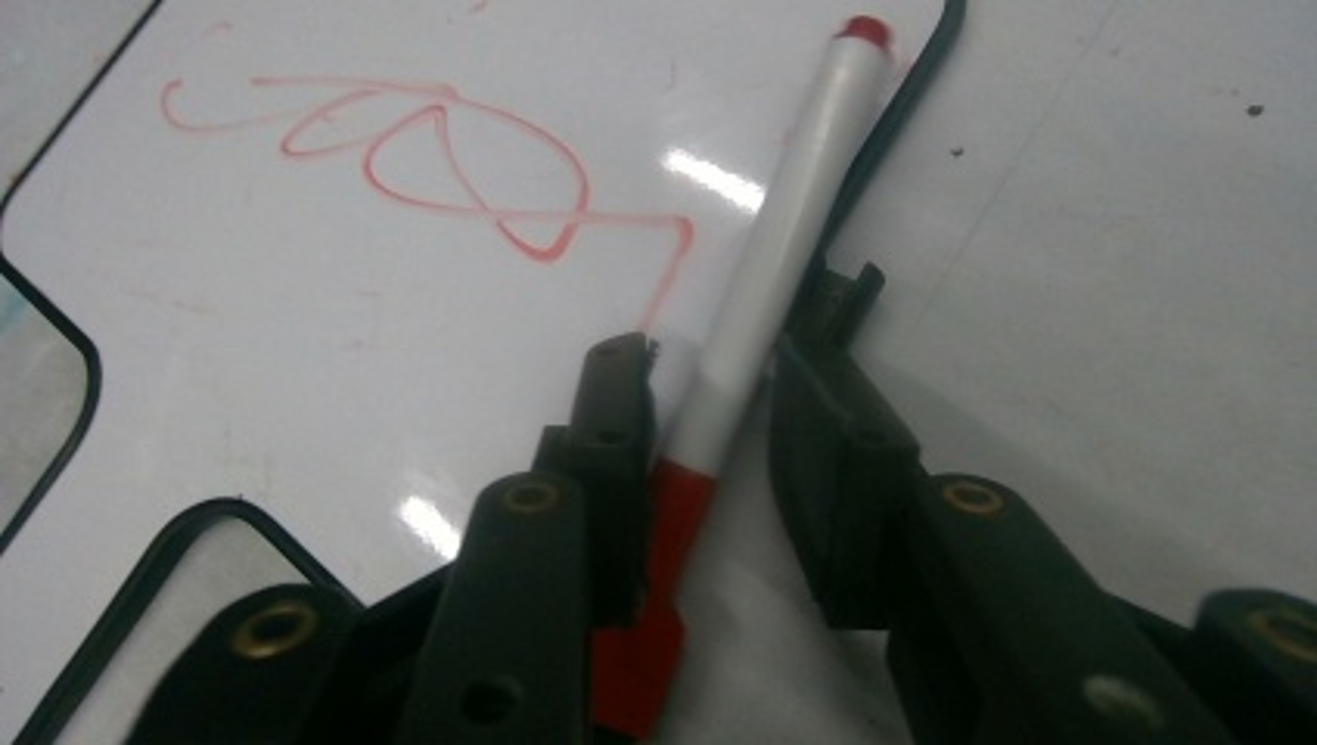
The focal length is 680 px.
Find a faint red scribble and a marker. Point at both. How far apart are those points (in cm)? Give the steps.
Faint red scribble: pixel (436, 97), depth: about 14.8 cm
Marker: pixel (638, 650), depth: about 9.0 cm
Gap across the image: about 10.8 cm
Depth gap = 14.8 - 9.0 = 5.8 cm
Distance = sqrt(gap across the image^2 + depth gap^2) = sqrt(10.8^2 + 5.8^2) = 12.3 cm
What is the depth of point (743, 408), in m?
0.095
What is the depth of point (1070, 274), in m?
0.103
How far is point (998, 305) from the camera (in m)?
0.105
